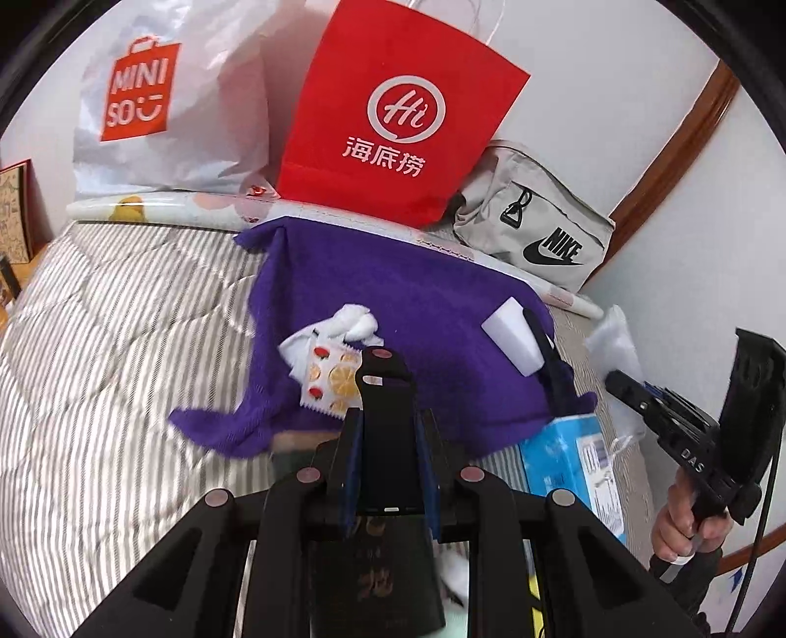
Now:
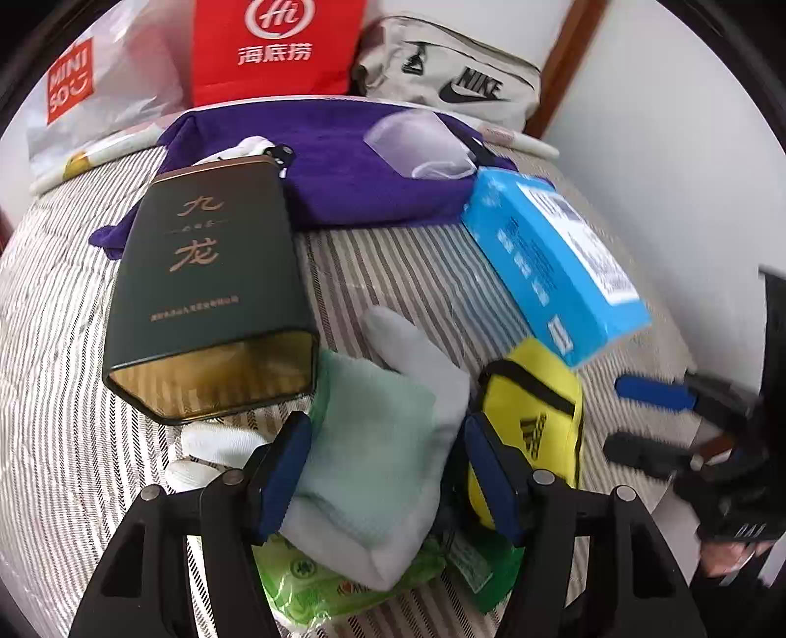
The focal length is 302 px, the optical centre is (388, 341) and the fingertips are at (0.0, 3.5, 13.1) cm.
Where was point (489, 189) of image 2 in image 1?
[554, 442]
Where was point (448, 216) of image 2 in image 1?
[515, 435]
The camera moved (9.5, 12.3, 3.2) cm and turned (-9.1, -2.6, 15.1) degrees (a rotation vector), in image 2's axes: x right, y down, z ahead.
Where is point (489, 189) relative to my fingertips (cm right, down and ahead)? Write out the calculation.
Match in image 1: (554, 442)
Lens distortion: too large to triangulate
Estimated depth ≈ 19.4 cm
Right of the camera ≈ 7.5 cm
Down from the camera ≈ -11.2 cm
Offset = (right, down, depth) − fingertips = (7.5, -11.2, 19.4) − (0.0, 3.5, 13.1) = (7.5, -14.7, 6.3) cm
Would the fingertips close on that exact spot? no
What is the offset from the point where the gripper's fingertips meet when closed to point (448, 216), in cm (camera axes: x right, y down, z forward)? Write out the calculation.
Match in image 1: (515, 435)
Lens distortion: too large to triangulate
Estimated depth ≈ 22.8 cm
Right of the camera ≈ 4.9 cm
Down from the camera ≈ -10.2 cm
Offset = (right, down, depth) − fingertips = (4.9, -10.2, 22.8) − (0.0, 3.5, 13.1) = (4.9, -13.7, 9.7) cm
Would the fingertips close on that exact spot? no
